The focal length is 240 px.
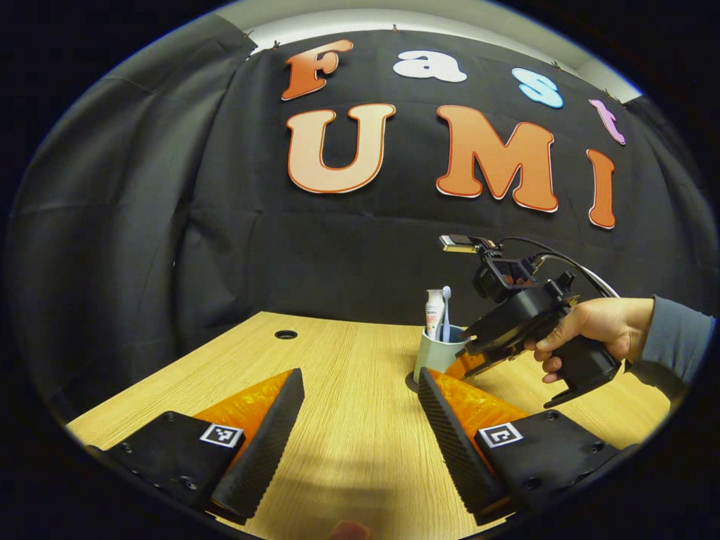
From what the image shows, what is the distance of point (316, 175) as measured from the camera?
62.7 centimetres

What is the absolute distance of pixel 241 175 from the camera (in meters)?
0.646

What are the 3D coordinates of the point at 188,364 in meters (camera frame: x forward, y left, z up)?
(0.345, 0.335, -0.206)

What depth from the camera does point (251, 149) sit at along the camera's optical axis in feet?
2.130

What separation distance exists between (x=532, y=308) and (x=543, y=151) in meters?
0.677

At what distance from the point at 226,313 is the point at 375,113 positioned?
32.61 inches

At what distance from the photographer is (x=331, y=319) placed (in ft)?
2.290

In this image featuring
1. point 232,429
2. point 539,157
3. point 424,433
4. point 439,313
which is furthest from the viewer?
point 539,157

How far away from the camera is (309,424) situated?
0.835 feet

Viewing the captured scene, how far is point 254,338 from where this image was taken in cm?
50.3

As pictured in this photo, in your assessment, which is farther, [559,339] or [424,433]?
[424,433]

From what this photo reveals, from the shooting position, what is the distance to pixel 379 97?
546mm

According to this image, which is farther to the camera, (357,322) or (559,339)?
(357,322)

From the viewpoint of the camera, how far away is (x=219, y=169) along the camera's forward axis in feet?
1.902

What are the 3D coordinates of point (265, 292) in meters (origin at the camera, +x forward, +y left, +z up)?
(0.703, 0.293, -0.077)

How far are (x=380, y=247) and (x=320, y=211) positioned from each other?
20.1 cm

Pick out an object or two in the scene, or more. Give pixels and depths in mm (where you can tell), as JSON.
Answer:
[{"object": "cup", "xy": [435, 354], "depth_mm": 320}, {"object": "grey sleeve", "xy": [678, 340]}]

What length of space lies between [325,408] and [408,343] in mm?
288
